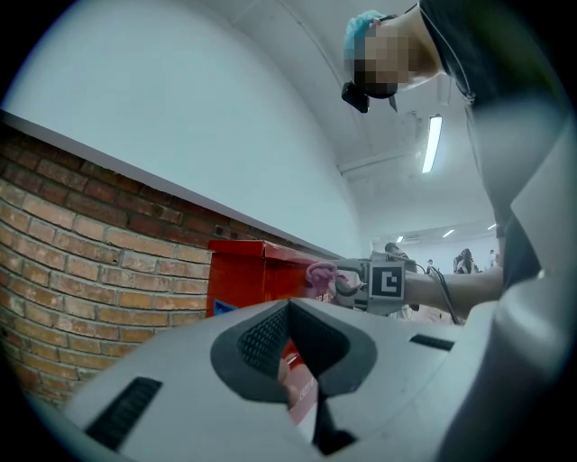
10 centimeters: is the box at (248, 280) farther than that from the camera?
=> yes
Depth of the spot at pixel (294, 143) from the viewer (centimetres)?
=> 88.5 centimeters.
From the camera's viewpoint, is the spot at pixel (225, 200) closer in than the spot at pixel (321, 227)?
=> yes
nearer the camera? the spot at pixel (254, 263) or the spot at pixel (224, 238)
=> I'd say the spot at pixel (254, 263).
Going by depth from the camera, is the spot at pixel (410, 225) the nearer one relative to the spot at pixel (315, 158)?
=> no
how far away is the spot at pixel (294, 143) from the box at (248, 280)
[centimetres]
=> I'd say 99.2 centimeters.
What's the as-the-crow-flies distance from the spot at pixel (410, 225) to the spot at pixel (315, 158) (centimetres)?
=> The distance is about 269.2 centimeters.
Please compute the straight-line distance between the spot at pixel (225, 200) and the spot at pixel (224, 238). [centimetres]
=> approx 18.9 centimeters
